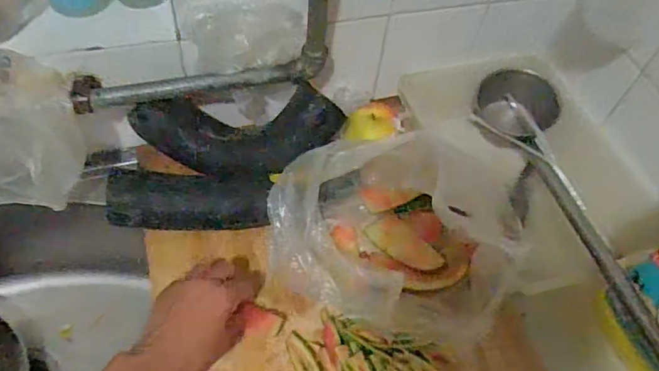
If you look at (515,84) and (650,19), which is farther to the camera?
(515,84)

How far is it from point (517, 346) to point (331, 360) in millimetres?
191

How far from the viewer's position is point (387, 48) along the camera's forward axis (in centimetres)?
70.6

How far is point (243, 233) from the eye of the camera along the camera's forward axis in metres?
0.571

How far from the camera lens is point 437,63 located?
69.2cm

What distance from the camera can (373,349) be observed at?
46.8cm

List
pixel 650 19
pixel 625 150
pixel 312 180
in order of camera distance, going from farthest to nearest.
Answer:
pixel 625 150 > pixel 650 19 > pixel 312 180

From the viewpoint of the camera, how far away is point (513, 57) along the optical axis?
0.677 m

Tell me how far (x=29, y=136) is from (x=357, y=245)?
0.366 meters

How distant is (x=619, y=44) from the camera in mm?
591

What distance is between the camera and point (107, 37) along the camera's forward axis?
56.8cm

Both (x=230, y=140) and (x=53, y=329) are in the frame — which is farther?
(x=53, y=329)

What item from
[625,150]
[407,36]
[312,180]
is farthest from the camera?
[407,36]

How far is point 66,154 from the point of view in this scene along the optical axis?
546 mm

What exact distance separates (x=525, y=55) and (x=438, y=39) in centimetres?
12.1

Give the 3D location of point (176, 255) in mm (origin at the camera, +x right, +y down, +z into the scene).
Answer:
(-169, 77, 544)

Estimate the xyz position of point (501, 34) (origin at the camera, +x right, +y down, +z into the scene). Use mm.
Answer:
(230, -203, 662)

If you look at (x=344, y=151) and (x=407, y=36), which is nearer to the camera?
(x=344, y=151)

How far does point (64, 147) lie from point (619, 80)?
0.657 m

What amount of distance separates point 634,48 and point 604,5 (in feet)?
0.208

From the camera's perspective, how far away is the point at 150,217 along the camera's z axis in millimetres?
543

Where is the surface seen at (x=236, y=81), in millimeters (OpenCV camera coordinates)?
(-106, -118, 562)

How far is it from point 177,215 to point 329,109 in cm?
20.8
